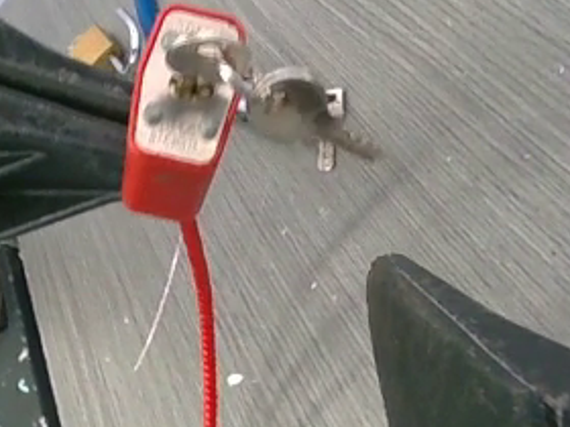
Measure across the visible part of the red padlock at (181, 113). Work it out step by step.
Actual size: about 1.9 cm
Edges: (133, 104), (233, 123)
Size in the image = sqrt((233 - 133)^2 + (123 - 104)^2) = 102 px
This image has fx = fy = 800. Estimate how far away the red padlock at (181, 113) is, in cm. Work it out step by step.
Depth = focal length * actual size / size in the image = 800 * 1.9 / 102 = 14.9 cm
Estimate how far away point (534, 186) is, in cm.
28.7
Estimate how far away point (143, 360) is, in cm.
41.0
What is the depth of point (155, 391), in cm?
39.5
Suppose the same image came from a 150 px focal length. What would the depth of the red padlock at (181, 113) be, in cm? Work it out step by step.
Depth = focal length * actual size / size in the image = 150 * 1.9 / 102 = 2.8 cm
